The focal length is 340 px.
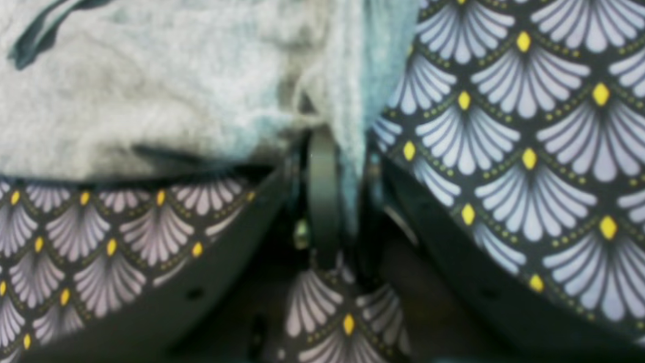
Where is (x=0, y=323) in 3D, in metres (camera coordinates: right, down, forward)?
(-0.133, 0.059, 0.146)

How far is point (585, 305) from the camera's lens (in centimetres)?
9.2

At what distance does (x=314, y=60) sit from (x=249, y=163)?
41 millimetres

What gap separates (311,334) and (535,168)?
0.089 meters

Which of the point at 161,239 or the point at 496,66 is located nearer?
the point at 496,66

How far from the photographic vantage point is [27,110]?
0.453 feet

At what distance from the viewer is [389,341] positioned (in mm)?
105

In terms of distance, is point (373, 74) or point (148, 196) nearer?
point (373, 74)

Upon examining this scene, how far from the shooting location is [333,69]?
10.5 centimetres

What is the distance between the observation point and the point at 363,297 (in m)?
0.109

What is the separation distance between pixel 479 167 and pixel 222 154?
0.084 meters

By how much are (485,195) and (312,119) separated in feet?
0.198

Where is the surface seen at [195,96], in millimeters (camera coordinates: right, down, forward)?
(-43, -29, 118)

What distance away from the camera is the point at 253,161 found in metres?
0.115

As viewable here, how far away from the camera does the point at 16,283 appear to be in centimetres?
14.7

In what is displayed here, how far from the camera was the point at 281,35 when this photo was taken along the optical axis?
11.7 centimetres

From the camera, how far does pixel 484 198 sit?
10.2 cm

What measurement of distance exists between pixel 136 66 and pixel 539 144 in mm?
140

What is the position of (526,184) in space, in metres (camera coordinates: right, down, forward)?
(0.063, 0.001, 0.100)

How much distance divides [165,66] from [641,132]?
156 mm

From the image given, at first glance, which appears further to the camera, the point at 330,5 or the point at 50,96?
the point at 50,96
